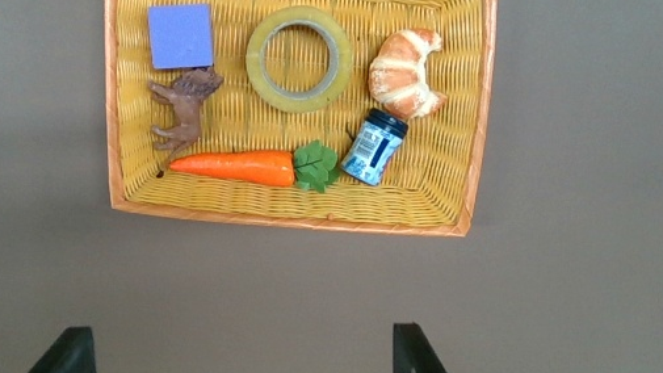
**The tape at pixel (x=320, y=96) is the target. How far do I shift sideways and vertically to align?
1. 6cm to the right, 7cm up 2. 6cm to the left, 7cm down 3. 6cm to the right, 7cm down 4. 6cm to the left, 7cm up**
1. 6cm to the right, 7cm up

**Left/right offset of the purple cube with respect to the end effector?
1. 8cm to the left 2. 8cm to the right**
1. 8cm to the left

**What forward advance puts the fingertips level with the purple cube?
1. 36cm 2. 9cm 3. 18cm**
1. 36cm

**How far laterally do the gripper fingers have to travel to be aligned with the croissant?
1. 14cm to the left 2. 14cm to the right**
2. 14cm to the right

